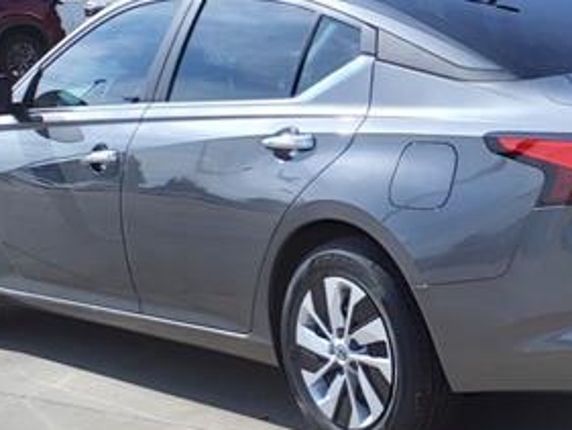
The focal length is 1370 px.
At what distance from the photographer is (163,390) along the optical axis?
5819 millimetres

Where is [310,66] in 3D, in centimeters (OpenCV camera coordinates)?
(9, -54, 494)

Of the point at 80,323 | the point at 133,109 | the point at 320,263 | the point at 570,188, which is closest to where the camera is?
the point at 570,188

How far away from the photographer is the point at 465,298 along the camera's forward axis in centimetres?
419

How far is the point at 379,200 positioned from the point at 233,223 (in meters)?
0.76

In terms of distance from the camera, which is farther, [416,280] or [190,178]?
[190,178]

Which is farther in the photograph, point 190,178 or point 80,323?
point 80,323

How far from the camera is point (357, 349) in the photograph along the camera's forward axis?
4610mm

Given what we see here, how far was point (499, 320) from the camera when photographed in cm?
412

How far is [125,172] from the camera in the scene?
17.9 feet

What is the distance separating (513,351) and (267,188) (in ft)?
3.74

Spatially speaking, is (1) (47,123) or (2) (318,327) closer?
(2) (318,327)

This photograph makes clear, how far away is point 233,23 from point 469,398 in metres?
1.70

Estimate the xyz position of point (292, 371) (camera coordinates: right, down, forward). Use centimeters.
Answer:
(2, 55, 489)

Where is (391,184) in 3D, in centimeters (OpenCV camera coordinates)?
(34, -10, 437)

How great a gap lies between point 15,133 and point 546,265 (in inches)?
117

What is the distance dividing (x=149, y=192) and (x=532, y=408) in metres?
1.68

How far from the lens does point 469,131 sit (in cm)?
422

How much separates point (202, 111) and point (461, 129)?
1.30m

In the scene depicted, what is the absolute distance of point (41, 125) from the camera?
601cm

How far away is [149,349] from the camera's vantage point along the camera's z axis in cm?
646

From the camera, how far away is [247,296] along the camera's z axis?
500 cm

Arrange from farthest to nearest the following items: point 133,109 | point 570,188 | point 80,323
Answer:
point 80,323 → point 133,109 → point 570,188
